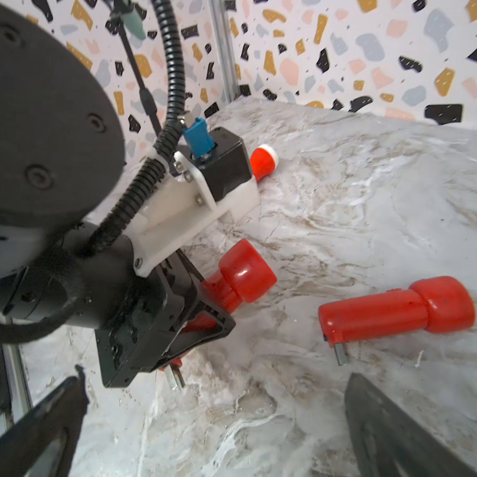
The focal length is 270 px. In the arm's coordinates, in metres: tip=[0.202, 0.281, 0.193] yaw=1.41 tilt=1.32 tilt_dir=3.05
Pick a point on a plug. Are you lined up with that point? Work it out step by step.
Plug: pixel (175, 377)
Spot straight below the gripper: below the image
Offset right in the image ≈ -0.064 m
Offset up in the image ≈ 0.057 m
Image right, in the arm's axes = (cos(yaw), sin(yaw)) = (cos(1.41), sin(1.41)) = (0.160, 0.987)
Image up, in the arm's axes = (-sin(yaw), cos(yaw)) = (-0.987, 0.160)
Move = offset right × image right + offset up × image up = -0.064 × (0.160, 0.987) + 0.057 × (-0.987, 0.160) = (-0.066, -0.054) m
Target = tip + move = (0.202, 0.281) + (-0.066, -0.054) = (0.136, 0.227) m
Distance to move = √((-0.066)² + (-0.054)²) = 0.085 m
Lined up (within 0.02 m)? 0.085 ≥ 0.02, so no
